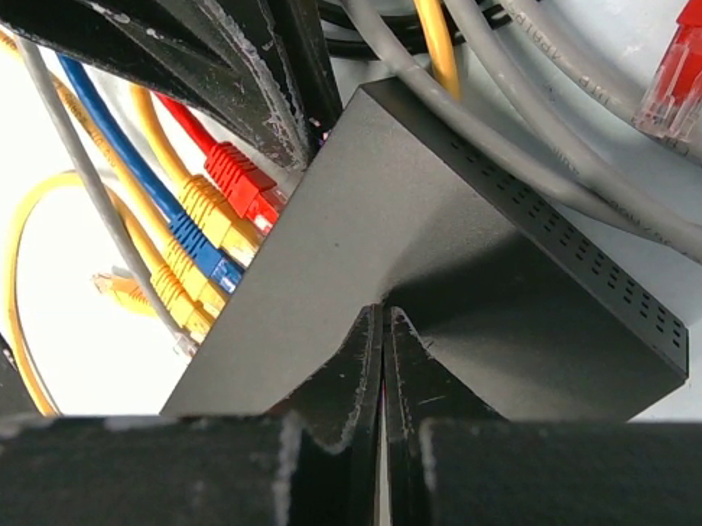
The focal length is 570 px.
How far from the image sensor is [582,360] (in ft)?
0.403

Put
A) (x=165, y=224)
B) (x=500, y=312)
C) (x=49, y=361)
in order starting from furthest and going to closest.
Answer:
(x=49, y=361) → (x=165, y=224) → (x=500, y=312)

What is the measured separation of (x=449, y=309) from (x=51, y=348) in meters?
0.270

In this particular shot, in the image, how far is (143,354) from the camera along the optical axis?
10.71 inches

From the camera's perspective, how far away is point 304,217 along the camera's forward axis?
0.148m

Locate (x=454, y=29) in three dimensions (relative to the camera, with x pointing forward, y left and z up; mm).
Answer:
(138, -26, 58)

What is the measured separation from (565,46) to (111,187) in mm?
189

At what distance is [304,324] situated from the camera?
0.534ft

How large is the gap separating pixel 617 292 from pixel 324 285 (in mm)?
74

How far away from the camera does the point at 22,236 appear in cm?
30.0

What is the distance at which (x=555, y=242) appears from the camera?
124mm

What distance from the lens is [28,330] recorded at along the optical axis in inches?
13.11

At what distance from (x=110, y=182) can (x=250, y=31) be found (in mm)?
154

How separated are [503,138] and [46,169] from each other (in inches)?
8.76

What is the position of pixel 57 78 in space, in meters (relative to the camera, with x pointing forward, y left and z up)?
(0.229, 0.116, 0.073)

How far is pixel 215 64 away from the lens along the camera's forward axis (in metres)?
0.120

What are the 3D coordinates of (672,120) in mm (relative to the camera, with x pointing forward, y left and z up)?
(104, -62, 28)

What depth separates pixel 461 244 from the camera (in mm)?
128

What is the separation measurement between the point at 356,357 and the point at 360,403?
22 millimetres

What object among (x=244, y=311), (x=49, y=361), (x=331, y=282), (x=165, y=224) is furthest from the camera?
(x=49, y=361)

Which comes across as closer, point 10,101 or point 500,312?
point 500,312

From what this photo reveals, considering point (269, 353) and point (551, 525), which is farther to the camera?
point (269, 353)
